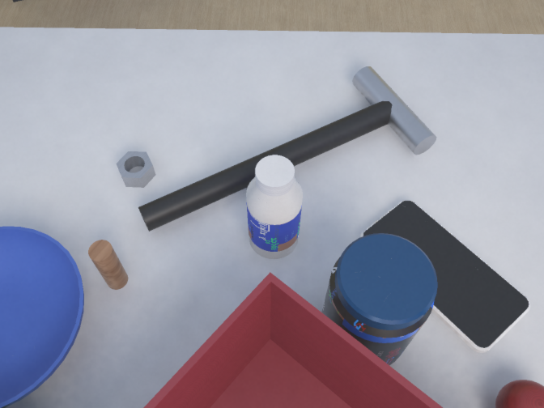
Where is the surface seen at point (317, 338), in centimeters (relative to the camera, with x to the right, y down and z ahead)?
(3.0, 9.0, 35.2)

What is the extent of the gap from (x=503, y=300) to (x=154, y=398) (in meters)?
0.304

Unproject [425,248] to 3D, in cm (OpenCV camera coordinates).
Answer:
(13.6, 4.0, 47.8)

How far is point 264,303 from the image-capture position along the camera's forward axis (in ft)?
1.173

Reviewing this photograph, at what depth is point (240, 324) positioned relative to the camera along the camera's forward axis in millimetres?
340

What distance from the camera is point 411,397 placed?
1.009 ft

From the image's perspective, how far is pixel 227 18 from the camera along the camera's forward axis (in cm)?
182.2

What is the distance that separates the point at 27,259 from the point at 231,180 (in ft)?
0.649

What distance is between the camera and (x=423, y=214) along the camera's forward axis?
0.496 meters

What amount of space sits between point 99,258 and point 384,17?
1648 millimetres

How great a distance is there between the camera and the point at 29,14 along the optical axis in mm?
1835

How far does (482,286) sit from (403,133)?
6.59 inches

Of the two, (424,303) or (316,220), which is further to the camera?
(316,220)

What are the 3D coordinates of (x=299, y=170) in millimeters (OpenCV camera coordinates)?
(28, -34, 533)

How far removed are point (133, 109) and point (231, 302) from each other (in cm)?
25.3

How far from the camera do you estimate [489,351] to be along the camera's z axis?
0.438m

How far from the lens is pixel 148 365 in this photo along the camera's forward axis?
0.427 meters

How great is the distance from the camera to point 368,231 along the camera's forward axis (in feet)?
1.597

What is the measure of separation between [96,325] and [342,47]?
415 mm
